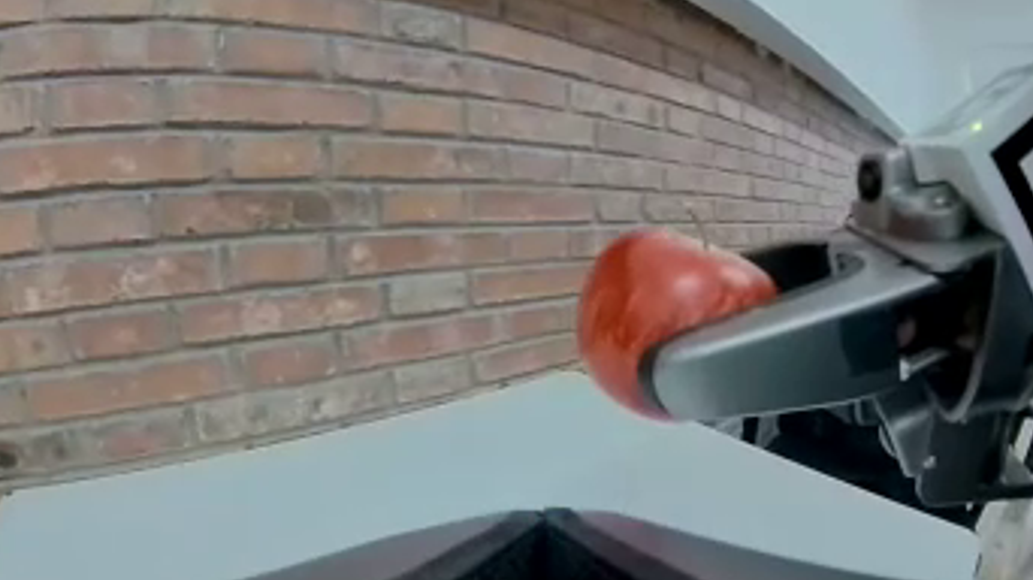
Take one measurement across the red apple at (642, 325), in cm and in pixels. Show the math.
Actual size ≈ 6.3 cm
Edges: (595, 378), (712, 248)
Size in pixels = sqrt((712 - 595)^2 + (378 - 248)^2) = 175 px
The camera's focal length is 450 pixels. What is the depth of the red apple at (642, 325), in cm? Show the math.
Distance = focal length * actual size / size in pixels = 450 * 6.3 / 175 = 16.2 cm
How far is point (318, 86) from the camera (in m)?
0.467
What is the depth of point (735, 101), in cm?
98.1
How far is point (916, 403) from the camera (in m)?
0.137
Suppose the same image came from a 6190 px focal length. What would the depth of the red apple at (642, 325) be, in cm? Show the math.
Distance = focal length * actual size / size in pixels = 6190 * 6.3 / 175 = 222.8 cm
